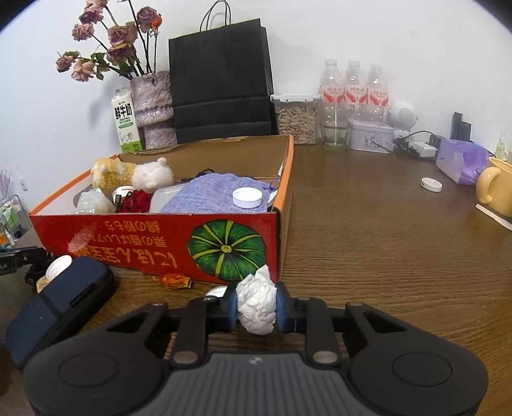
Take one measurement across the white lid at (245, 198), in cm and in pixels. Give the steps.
Actual span ≈ 3.1 cm
Endpoints: (232, 198), (262, 198)
Span in the image = 262 − 232 = 30 px
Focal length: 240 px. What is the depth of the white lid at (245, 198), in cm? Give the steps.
Depth = focal length × actual span ÷ span in the image = 240 × 3.1 ÷ 30 = 24.8 cm
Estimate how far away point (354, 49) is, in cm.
45.9
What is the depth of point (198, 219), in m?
0.159
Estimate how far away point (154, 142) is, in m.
0.610
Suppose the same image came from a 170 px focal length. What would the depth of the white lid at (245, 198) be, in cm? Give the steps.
Depth = focal length × actual span ÷ span in the image = 170 × 3.1 ÷ 30 = 17.6 cm
